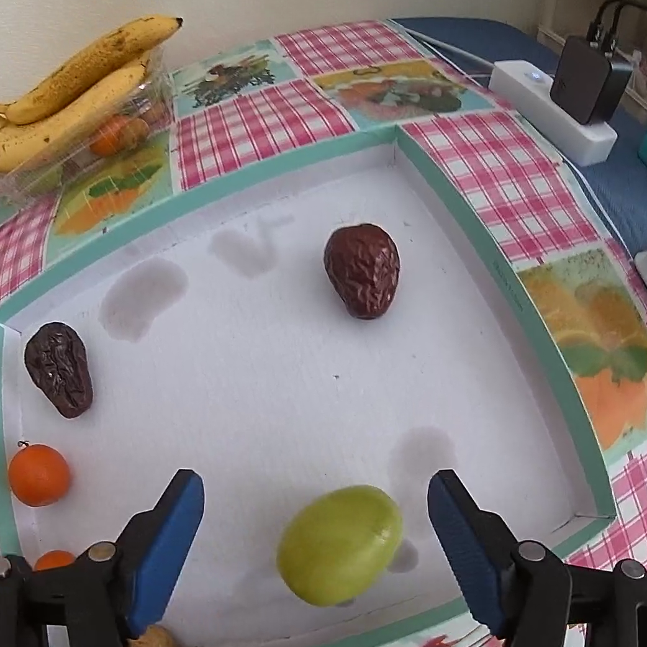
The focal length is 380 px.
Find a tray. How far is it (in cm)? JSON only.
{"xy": [233, 368], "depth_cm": 18.1}
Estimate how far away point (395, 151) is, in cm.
19.5
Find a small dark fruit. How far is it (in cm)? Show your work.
Location: (361, 259)
Edge pixels: (329, 278), (399, 264)
Span in pixels = √((399 - 329)² + (278 - 264)²) = 71 px
Real span ≈ 3.2 cm
Depth = focal length × real span / span in pixels = 380 × 3.2 / 71 = 17.1 cm
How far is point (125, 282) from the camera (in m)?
0.207
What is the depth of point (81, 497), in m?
0.172
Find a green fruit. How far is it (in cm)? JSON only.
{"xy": [340, 542], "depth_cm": 12.0}
